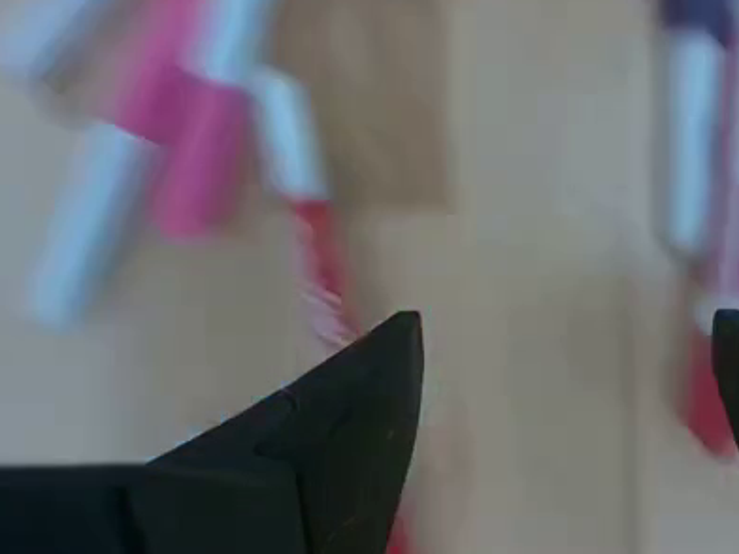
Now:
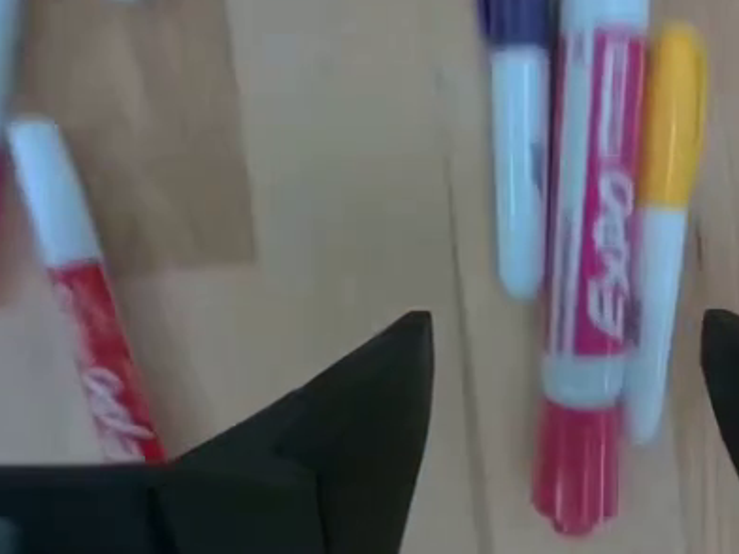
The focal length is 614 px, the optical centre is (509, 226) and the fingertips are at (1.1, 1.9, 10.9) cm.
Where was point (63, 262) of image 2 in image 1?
[301, 198]
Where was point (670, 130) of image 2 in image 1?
out of view
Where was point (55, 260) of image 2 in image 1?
[295, 194]
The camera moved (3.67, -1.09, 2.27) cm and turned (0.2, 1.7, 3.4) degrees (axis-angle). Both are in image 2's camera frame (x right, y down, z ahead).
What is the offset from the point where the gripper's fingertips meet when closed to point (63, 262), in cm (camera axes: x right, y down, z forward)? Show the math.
In image 1: (301, 198)
Lens distortion: small
Corrected for the turn = (301, 198) rotated by (-0.2, -1.7, -3.4) degrees = (279, 213)
Disparity in x = 279 − 63 = 216 px
Pixels from centre = 279 − 509 = -230 px
Depth = (focal length × move right − pixels from centre × move ahead) / disparity = (614 × 3.67 − (-230) × 2.27) / 216 = (2253.38 − (-522.1)) / 216 = 2775.48 / 216 = 12.8 cm
Right of the camera = (x − centre x) × depth / focal length = (63 − 509) × 12.8 / 614 = -9.3 cm
Down from the camera = (y − centre y) × depth / focal length = (262 − 226) × 12.8 / 614 = 0.8 cm
Offset = (right, down, depth) − fingertips = (-9.3, 0.8, 12.8) − (1.1, 1.9, 10.9) = (-10.4, -1.1, 1.9) cm
Between the fingers? no
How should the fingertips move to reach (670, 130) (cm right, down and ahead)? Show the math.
In image 1: out of view, so can't triangulate
Depth by eye ≈ 12.5 cm
Right of the camera = (x − centre x) × depth / focal length = (670 − 509) × 12.5 / 614 = 3.3 cm
Down from the camera = (y − centre y) × depth / focal length = (130 − 226) × 12.5 / 614 = -2.0 cm
Offset = (right, down, depth) − fingertips = (3.3, -2.0, 12.5) − (1.1, 1.9, 10.9) = (2.2, -3.9, 1.6) cm
Between the fingers? no
